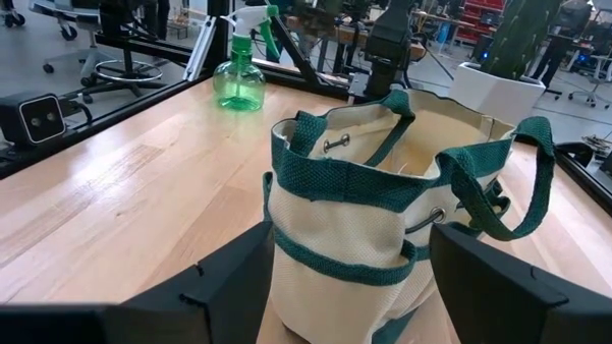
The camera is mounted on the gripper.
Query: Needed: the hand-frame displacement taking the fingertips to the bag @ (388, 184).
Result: Right: 0.7 inches, then up: 0.1 inches, then forward: 1.6 inches
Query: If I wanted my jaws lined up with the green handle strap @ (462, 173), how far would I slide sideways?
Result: Right: 2.3 inches
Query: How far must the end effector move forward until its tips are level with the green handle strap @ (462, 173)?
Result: 2.4 inches
